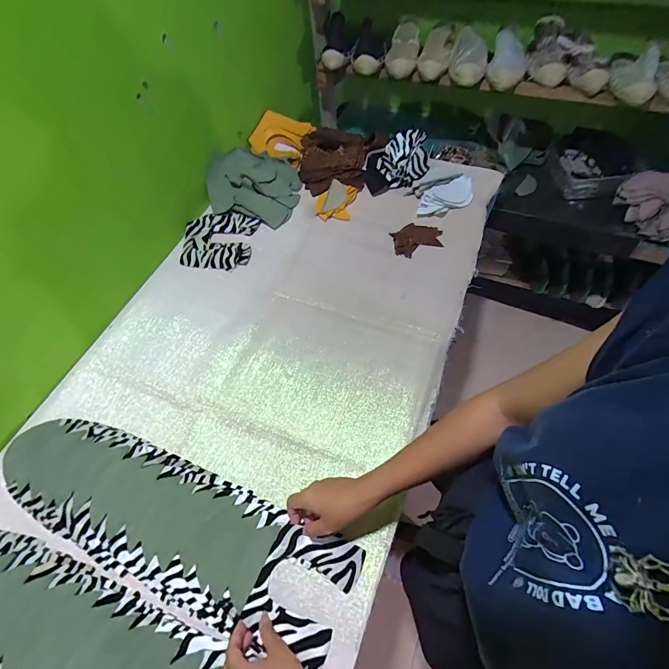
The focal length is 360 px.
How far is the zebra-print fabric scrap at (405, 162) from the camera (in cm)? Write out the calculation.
Opposite edges: (407, 129), (407, 187)
Physical span ~ 13.8 cm
Apparent span = 187 - 129 = 58 px
Distance = focal length * physical span / apparent span = 360 * 13.8 / 58 = 85.7 cm
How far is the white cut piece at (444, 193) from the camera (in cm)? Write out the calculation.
Opposite edges: (417, 208), (472, 188)
Physical span ~ 13.4 cm
Apparent span = sqrt((472 - 417)**2 + (208 - 188)**2) = 59 px
Distance = focal length * physical span / apparent span = 360 * 13.4 / 59 = 81.8 cm
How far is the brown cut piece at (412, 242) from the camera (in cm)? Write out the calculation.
Opposite edges: (393, 247), (442, 231)
Physical span ~ 11.0 cm
Apparent span = sqrt((442 - 393)**2 + (247 - 231)**2) = 52 px
Distance = focal length * physical span / apparent span = 360 * 11.0 / 52 = 76.2 cm
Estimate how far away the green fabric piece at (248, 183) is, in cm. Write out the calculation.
Opposite edges: (206, 173), (300, 198)
Physical span ~ 22.3 cm
Apparent span = sqrt((300 - 206)**2 + (198 - 173)**2) = 97 px
Distance = focal length * physical span / apparent span = 360 * 22.3 / 97 = 82.8 cm
